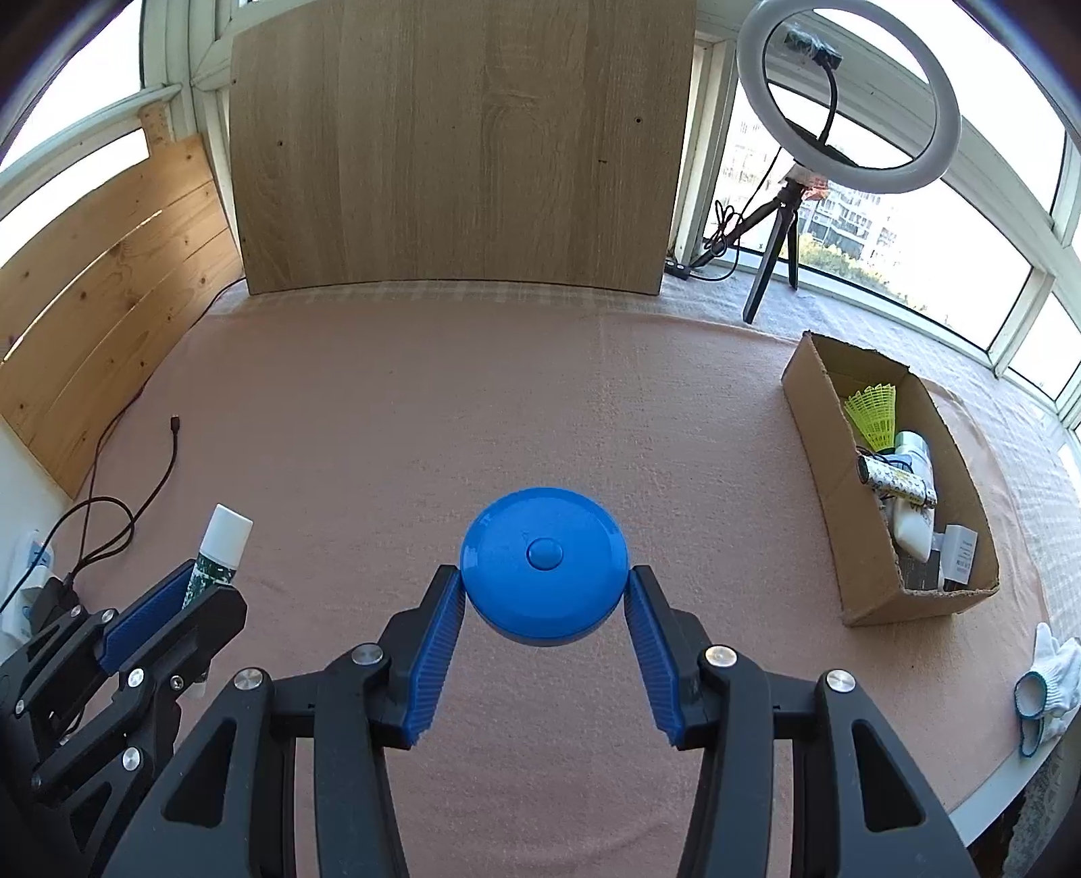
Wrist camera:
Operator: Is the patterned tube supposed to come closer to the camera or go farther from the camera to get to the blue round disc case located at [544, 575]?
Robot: Closer.
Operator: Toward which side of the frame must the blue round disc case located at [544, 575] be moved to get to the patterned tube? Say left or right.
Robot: Right.
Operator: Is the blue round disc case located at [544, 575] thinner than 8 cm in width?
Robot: Yes.
